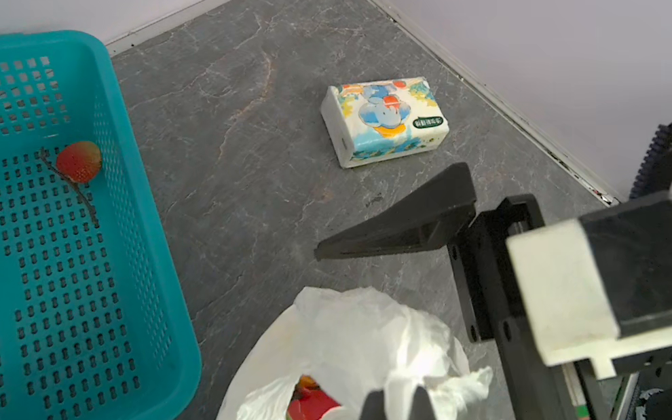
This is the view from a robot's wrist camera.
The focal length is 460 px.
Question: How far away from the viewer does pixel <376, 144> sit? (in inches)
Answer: 21.4 in

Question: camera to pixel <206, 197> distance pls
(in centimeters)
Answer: 53.0 cm

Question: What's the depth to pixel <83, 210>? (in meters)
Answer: 0.496 m

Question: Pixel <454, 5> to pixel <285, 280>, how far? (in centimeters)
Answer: 48.6 cm

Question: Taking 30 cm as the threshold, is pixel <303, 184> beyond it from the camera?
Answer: yes

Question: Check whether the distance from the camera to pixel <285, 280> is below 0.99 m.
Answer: yes

